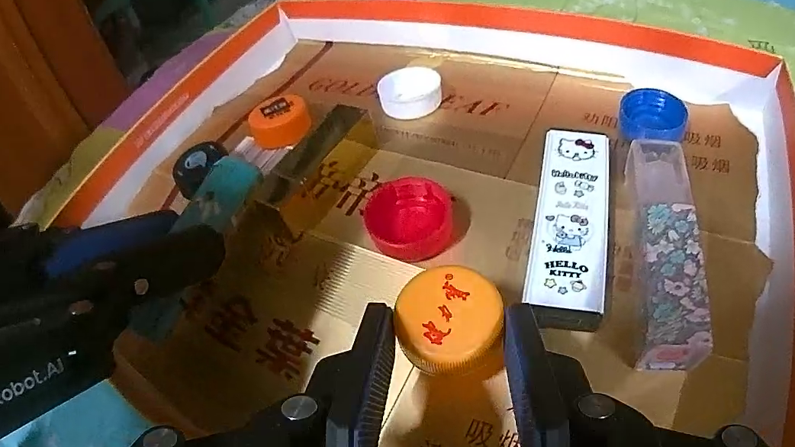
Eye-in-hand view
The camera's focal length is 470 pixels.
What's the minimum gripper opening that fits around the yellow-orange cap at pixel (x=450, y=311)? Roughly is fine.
3 centimetres
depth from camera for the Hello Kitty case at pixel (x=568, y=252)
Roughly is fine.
14 centimetres
